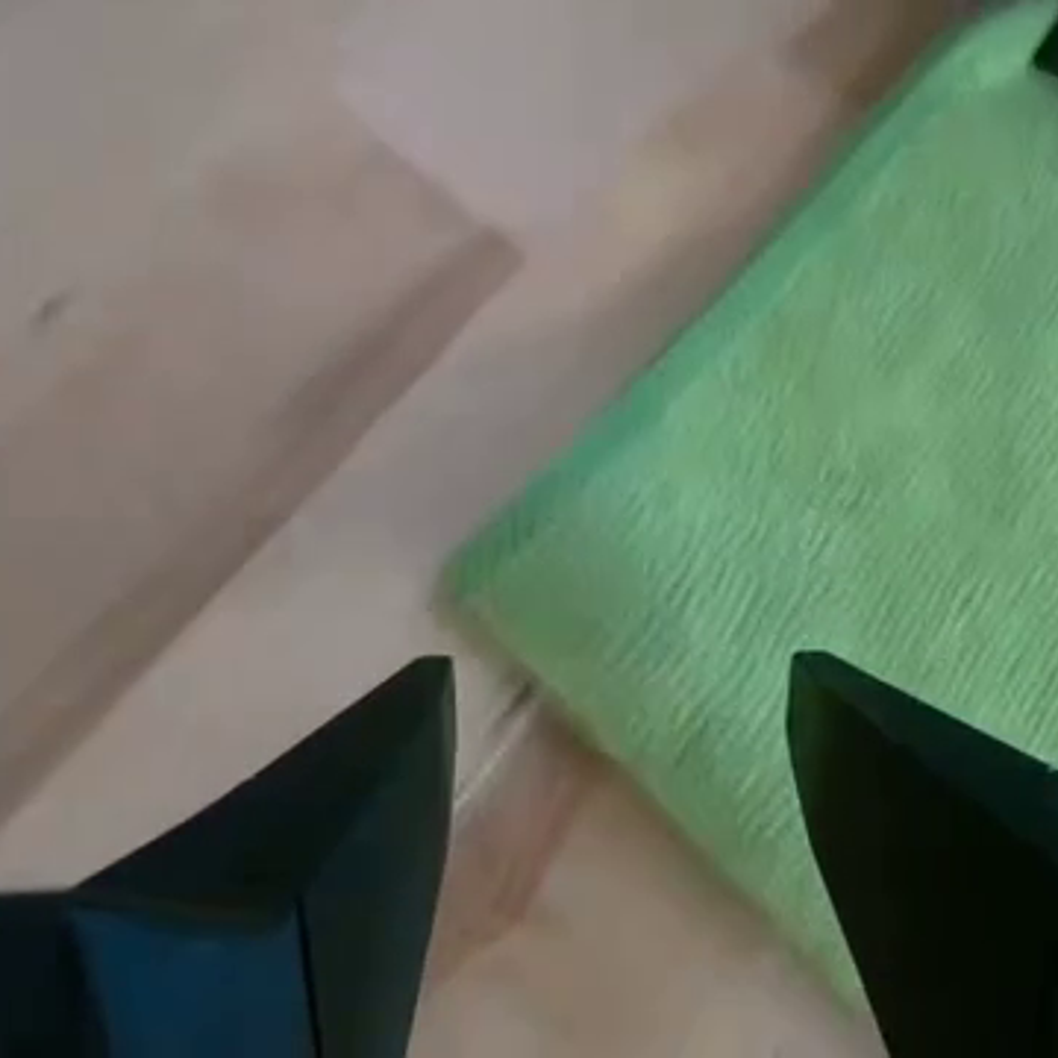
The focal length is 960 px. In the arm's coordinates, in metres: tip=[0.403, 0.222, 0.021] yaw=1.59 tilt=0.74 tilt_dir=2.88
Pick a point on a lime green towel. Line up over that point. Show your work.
Lime green towel: pixel (1033, 456)
Spot straight below the gripper: (568, 726)
Gap right in the picture ~ 0.086 m
Gap up in the picture ~ 0.049 m
Picture right, in the arm's axes = (cos(yaw), sin(yaw)) = (cos(1.59), sin(1.59)) = (-0.019, 1.000)
Picture up, in the arm's axes = (-sin(yaw), cos(yaw)) = (-1.000, -0.019)
Move = gap right * picture right + gap up * picture up = 0.086 * (-0.019, 1.000) + 0.049 * (-1.000, -0.019) = (-0.051, 0.085) m
Target = tip + move = (0.403, 0.222) + (-0.051, 0.085) = (0.352, 0.307) m
Length of the move = sqrt((-0.051)**2 + 0.085**2) = 0.099 m
Lined up before moving (within 0.02 m)? 0.099 >= 0.02, so no
